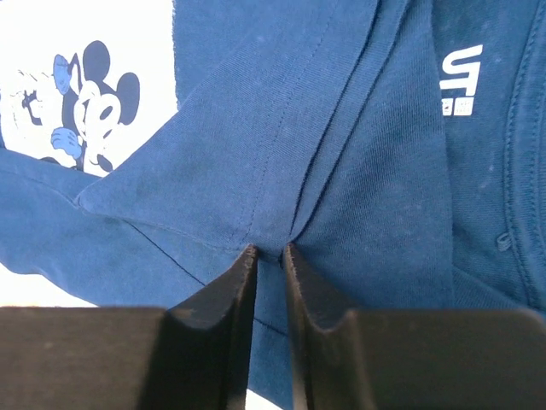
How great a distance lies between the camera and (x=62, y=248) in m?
0.226

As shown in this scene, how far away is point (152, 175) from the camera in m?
0.169

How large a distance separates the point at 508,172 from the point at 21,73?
29.9cm

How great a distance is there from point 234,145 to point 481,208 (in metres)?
0.099

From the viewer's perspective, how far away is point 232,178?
153mm

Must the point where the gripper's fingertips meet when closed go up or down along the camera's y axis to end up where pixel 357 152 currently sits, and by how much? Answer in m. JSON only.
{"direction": "up", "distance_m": 0.040}

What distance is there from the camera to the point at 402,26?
0.113 m

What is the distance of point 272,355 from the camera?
0.496ft

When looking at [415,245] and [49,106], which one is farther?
[49,106]

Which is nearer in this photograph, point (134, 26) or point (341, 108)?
point (341, 108)

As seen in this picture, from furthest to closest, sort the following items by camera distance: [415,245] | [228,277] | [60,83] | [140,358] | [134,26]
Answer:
[60,83], [134,26], [415,245], [228,277], [140,358]

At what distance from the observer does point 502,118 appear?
0.106 meters

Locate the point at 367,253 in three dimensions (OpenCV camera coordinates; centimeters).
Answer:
(3.7, 1.8, 13.3)

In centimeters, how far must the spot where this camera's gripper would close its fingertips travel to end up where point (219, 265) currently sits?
3.2

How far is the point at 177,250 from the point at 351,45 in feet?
0.424

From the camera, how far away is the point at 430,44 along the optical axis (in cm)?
10.9

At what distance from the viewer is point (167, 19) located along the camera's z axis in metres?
0.167

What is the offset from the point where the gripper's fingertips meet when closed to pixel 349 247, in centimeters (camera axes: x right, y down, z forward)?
(3.2, -0.4, -1.3)

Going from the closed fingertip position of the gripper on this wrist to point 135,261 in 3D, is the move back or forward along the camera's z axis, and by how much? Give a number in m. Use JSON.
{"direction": "forward", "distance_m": 0.045}

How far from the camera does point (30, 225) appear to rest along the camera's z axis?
24.9 centimetres

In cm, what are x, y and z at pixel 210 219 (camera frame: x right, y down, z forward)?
(-3.0, 0.5, 16.1)

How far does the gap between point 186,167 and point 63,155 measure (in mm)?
121

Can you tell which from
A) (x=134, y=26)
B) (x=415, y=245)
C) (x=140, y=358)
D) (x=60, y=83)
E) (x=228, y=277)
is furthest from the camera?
(x=60, y=83)

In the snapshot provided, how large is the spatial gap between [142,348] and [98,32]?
8.53 inches

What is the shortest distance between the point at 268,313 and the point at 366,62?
0.111 m

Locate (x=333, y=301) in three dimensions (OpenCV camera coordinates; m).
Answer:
(0.015, 0.023, 0.084)

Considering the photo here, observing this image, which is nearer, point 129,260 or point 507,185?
point 507,185
